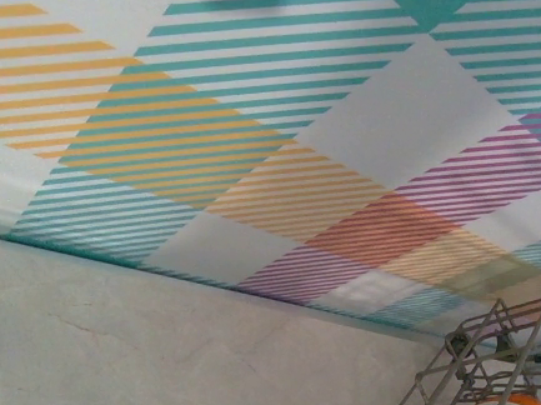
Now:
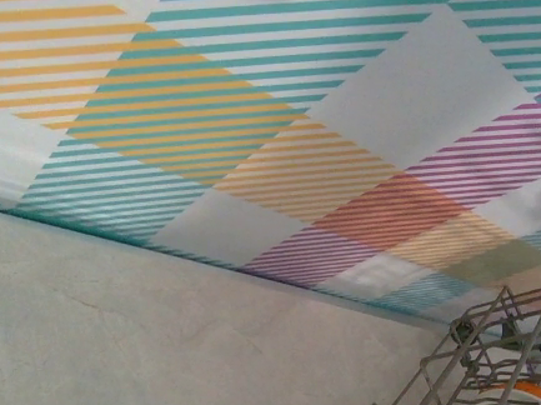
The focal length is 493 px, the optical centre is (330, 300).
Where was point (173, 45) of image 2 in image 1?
[161, 77]
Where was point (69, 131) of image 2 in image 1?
[61, 160]
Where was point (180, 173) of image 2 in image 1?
[172, 197]
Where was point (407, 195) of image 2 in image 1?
[398, 214]
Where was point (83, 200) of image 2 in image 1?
[75, 225]
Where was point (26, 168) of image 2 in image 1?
[20, 195]
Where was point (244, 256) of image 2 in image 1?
[237, 275]
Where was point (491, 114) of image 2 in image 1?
[477, 136]
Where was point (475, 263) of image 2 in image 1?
[468, 277]
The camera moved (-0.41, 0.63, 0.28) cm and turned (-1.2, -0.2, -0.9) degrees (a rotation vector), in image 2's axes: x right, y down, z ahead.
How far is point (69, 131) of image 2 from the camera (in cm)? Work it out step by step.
Match in image 1: (61, 160)
Lens distortion: small
Without the rotation = (61, 160) rotated by (1.2, 0.2, 0.9) degrees = (64, 145)
Disparity in y = 145 − 131 = 14 px
Pixels from centre = 145 − 300 = -155 px
Depth = (focal length × move down − pixels from centre × move ahead) / disparity = (493 × 0.63 − (-155) × 0.28) / 14 = (310.59 − (-43.4)) / 14 = 353.99 / 14 = 25.3 cm
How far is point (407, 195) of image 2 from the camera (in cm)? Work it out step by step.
Match in image 1: (398, 214)
Lens distortion: small
Without the rotation = (398, 214) rotated by (1.2, 0.2, 0.9) degrees = (401, 204)
Disparity in y = 204 − 195 = 9 px, too small to triangulate
Depth ≈ 34.9 cm
